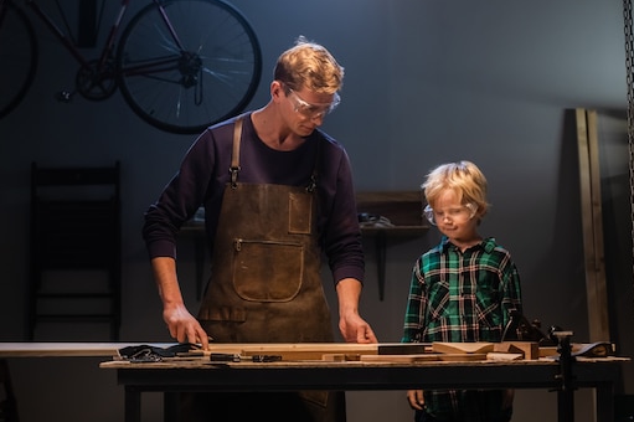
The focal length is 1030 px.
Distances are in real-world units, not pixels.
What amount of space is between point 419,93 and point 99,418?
247 cm

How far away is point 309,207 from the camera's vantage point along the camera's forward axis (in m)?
3.28

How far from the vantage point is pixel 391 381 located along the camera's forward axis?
7.84 feet

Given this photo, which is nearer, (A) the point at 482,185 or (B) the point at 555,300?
(A) the point at 482,185

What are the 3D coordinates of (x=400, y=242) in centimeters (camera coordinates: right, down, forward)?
(45, 17, 555)

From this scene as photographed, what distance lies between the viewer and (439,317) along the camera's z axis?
11.6 ft

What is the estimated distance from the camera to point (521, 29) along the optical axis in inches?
224

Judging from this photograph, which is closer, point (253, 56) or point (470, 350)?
point (470, 350)

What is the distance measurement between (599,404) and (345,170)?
1237mm

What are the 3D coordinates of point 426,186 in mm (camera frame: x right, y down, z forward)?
(391, -87, 3682)

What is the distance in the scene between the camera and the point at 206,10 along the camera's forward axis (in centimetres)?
570

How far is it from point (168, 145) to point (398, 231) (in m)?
1.37

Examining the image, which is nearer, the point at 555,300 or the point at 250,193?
the point at 250,193

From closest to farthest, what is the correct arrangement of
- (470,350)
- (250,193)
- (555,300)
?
(470,350)
(250,193)
(555,300)

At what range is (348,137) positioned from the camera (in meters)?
5.62

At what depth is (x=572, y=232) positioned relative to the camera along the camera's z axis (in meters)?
5.55

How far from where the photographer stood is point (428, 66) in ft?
18.6

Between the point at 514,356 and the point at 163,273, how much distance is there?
3.70ft

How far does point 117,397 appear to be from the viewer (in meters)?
5.51

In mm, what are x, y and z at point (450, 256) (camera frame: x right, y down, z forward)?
(467, 158, 3596)

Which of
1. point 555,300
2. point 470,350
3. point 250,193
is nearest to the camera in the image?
point 470,350

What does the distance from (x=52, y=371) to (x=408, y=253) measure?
6.65 feet

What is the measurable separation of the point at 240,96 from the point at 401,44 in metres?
0.94
